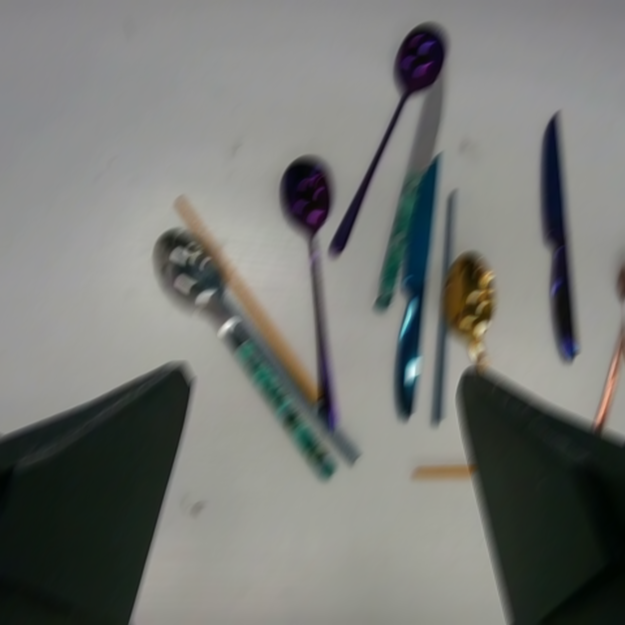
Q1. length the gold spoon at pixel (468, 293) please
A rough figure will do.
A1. 72 mm.

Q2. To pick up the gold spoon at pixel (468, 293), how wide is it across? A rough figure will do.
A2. 35 mm.

